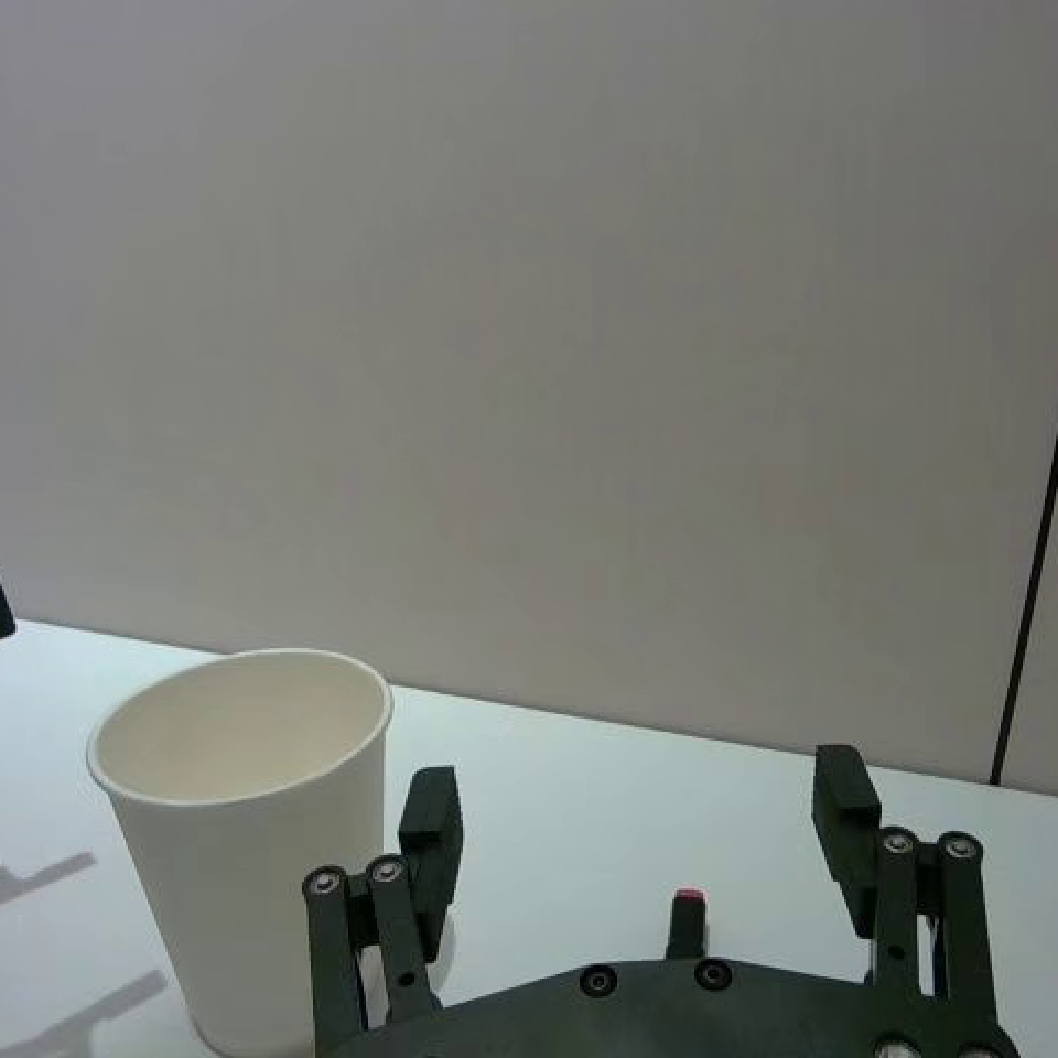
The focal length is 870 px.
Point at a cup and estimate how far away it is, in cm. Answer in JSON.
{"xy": [236, 770], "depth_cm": 30.3}
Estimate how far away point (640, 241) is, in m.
0.388
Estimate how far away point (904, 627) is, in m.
0.416
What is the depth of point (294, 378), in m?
0.462
